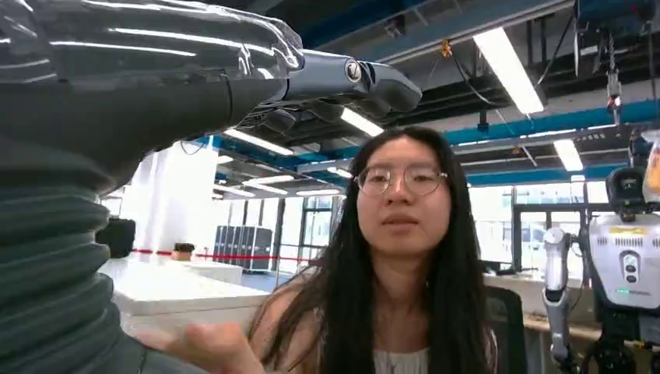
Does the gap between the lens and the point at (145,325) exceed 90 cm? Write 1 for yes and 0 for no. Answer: 0
